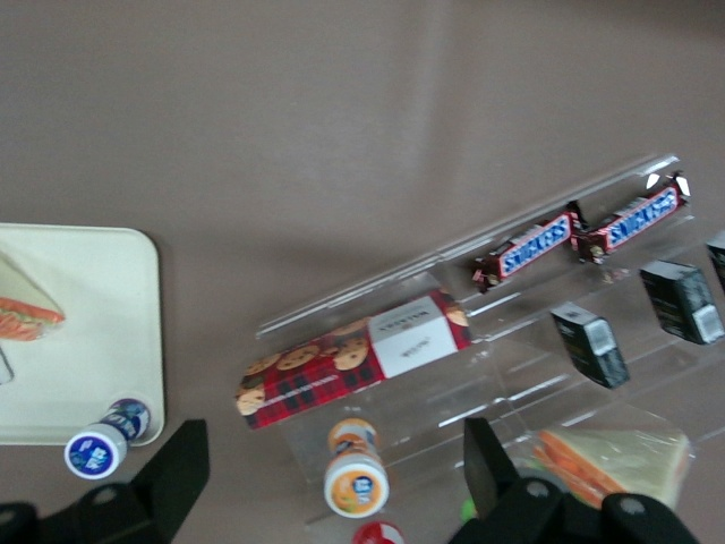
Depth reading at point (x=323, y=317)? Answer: 525 mm
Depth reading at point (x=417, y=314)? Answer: 451 mm
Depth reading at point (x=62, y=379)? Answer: 521 mm
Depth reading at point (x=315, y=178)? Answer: 497 mm
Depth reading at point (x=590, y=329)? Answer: 392 mm
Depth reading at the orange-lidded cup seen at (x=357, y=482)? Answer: 375 mm
